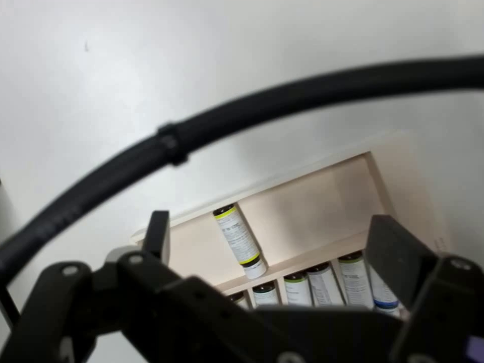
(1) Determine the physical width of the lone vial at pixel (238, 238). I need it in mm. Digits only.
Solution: 26
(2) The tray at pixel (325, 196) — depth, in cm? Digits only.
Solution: 37.7
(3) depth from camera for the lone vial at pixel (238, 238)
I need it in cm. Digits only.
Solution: 36.9
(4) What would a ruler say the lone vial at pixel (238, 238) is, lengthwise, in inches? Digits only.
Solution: 3.2
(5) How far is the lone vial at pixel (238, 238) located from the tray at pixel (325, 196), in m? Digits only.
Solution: 0.099
